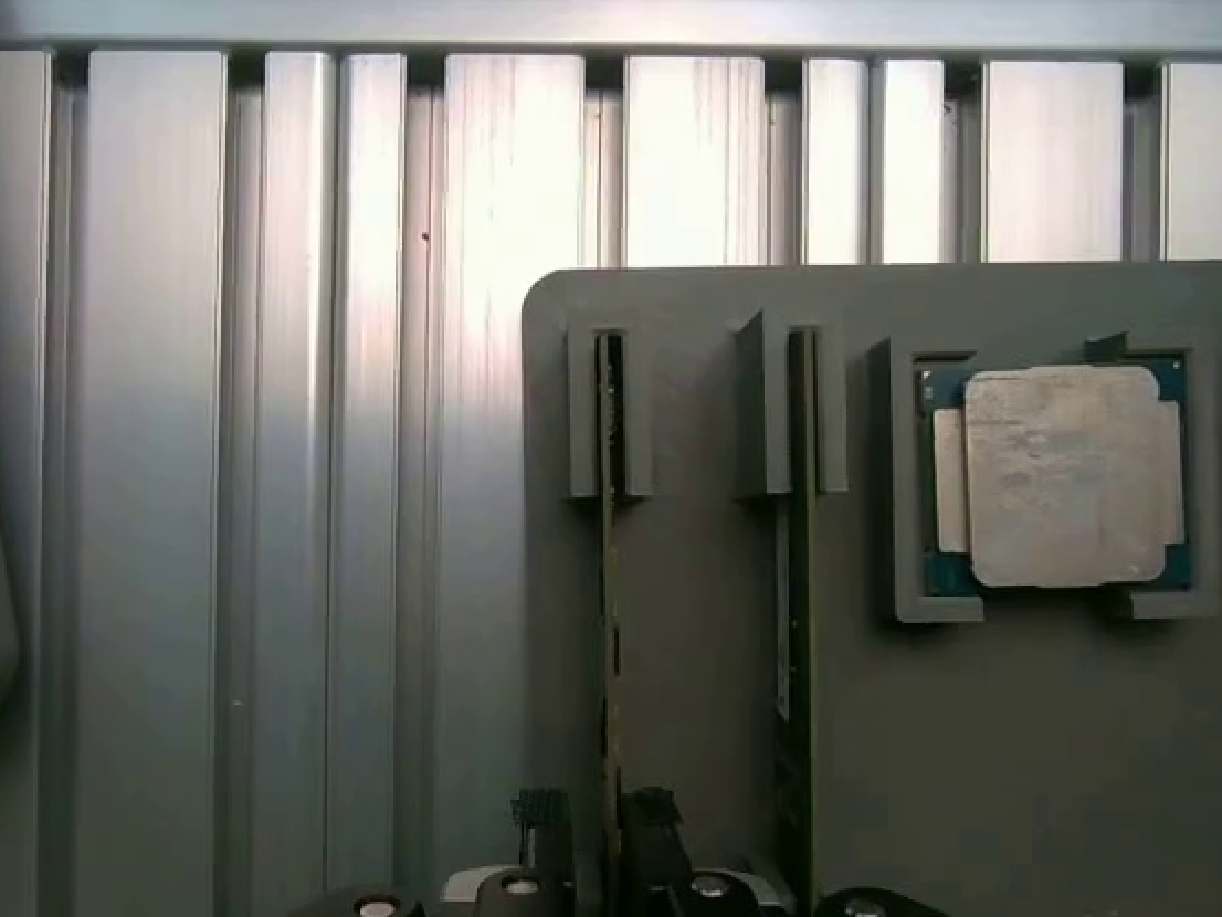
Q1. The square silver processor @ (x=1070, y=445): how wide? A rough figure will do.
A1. 4 cm wide.

